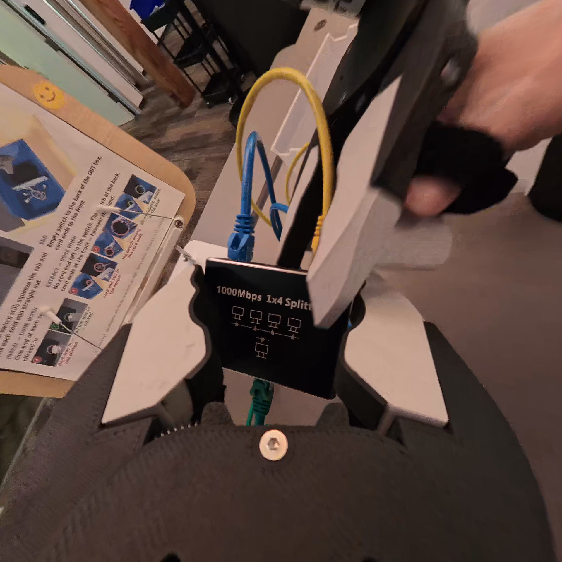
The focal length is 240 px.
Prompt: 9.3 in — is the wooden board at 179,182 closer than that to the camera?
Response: No.

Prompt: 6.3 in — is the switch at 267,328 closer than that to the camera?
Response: Yes.

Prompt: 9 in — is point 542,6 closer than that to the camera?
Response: Yes.

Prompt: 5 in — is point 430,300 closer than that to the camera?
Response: No.

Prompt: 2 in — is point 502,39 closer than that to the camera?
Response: No.

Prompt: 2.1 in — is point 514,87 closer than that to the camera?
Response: No.

